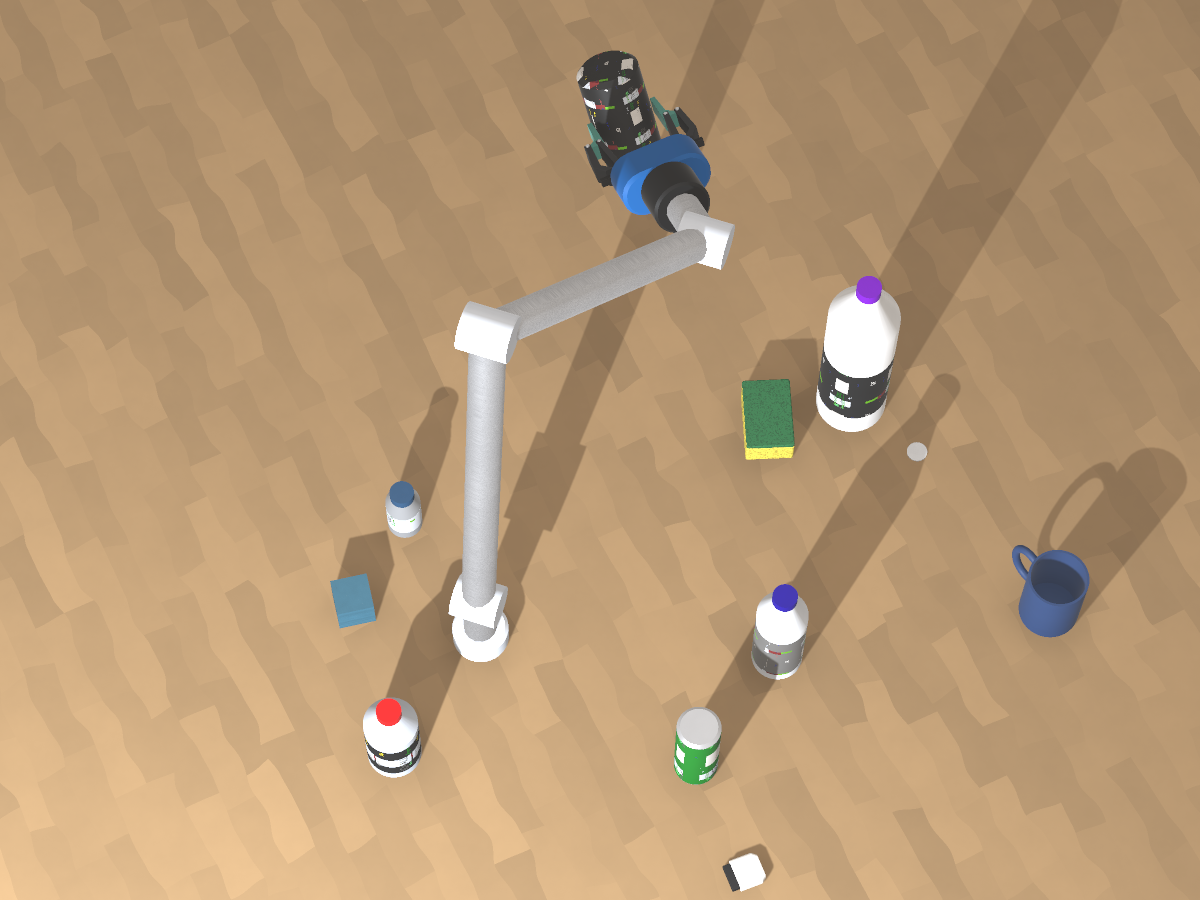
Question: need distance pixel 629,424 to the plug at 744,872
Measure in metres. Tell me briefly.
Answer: Around 0.61 metres.

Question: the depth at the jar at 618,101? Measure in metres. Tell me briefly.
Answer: About 4.01 metres from the camera.

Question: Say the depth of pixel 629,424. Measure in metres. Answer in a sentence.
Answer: Pixel 629,424 sits about 4.31 metres away.

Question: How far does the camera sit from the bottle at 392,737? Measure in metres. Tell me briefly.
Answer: 4.01 metres.

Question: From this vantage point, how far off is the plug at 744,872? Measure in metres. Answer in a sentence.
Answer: It's 4.05 metres away.

